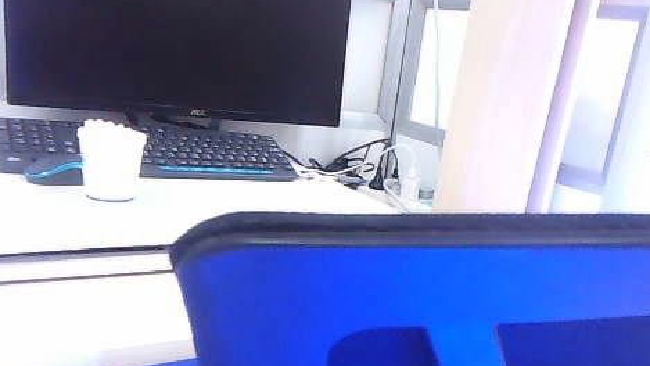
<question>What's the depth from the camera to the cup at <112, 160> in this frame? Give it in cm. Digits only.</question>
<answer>79.9</answer>
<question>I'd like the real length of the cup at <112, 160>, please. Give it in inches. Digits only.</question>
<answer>4.0</answer>
